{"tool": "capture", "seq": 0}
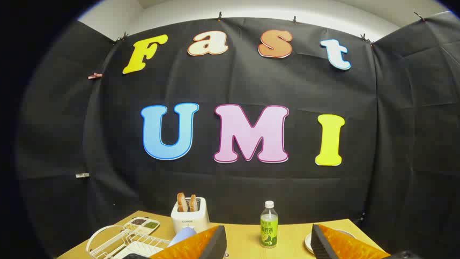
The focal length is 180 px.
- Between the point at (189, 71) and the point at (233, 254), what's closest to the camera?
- The point at (233, 254).
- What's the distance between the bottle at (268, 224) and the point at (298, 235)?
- 8.4 inches.
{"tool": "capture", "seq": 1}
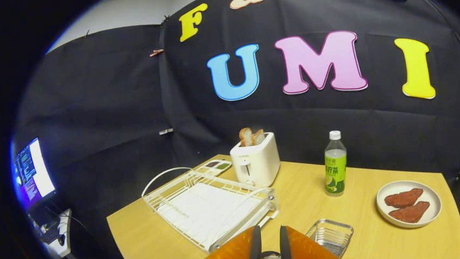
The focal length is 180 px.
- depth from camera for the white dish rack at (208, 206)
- 20.0 inches.
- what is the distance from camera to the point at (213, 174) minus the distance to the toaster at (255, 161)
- 8.2 inches.
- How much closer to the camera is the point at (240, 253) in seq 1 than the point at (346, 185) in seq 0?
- 25.4 inches.
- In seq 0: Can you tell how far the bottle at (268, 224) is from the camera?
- 18.3 inches.
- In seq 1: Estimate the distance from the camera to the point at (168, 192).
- 26.5 inches.
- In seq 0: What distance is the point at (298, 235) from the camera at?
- 21.1 inches.
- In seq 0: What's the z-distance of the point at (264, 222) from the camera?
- 18.6 inches.
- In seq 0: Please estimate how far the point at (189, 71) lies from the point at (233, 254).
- 36.6 inches.
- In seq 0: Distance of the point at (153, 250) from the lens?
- 16.7 inches.
